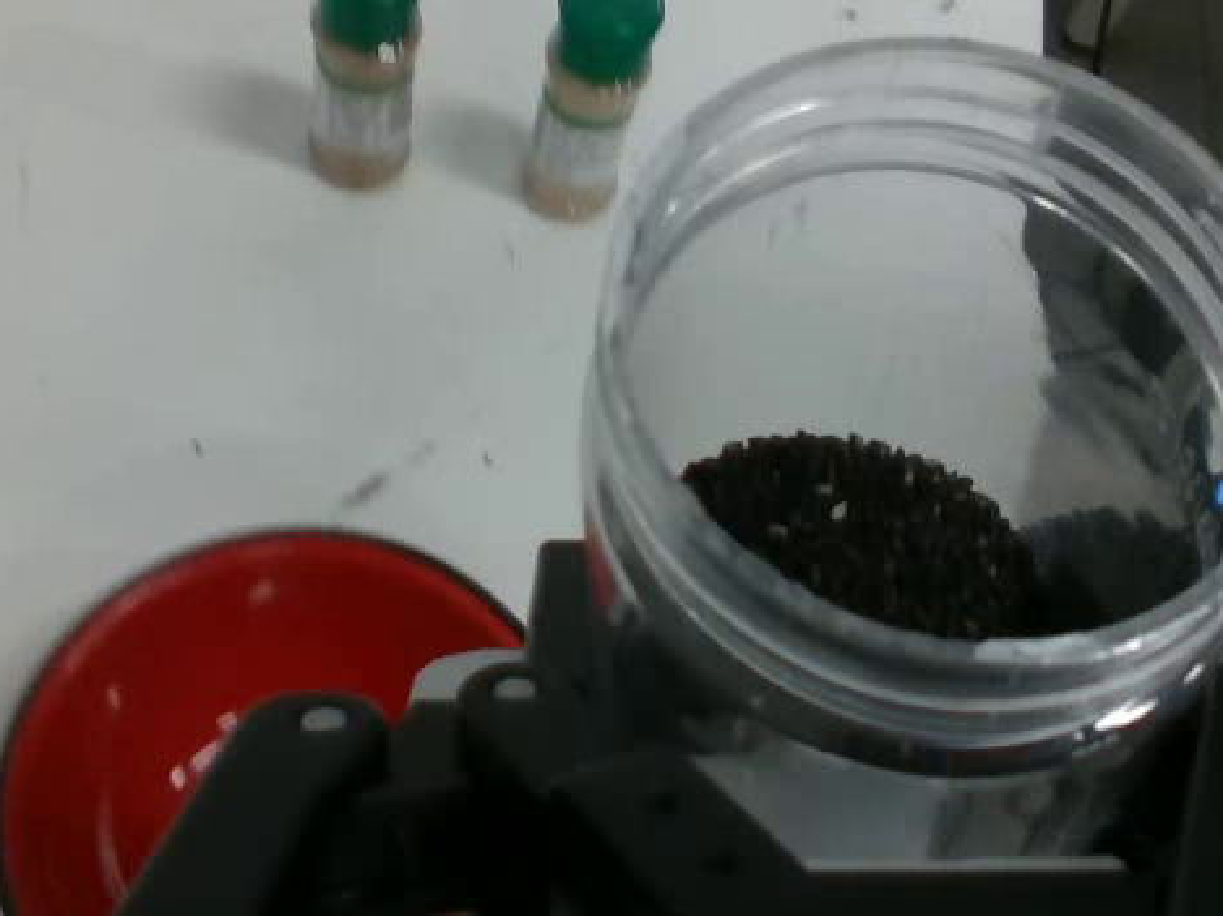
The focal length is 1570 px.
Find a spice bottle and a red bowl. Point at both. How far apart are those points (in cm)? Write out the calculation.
Spice bottle: pixel (608, 1), depth ≈ 52.1 cm
Red bowl: pixel (238, 622), depth ≈ 46.2 cm
Difference across the image ≈ 22.6 cm
Depth difference = 52.1 − 46.2 = 5.9 cm
Straight-line distance = √(difference across the image² + depth difference²) = √(22.6² + 5.9²) = 23.4 cm
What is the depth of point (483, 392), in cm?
55.8
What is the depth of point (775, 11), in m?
0.67
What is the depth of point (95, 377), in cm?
53.8
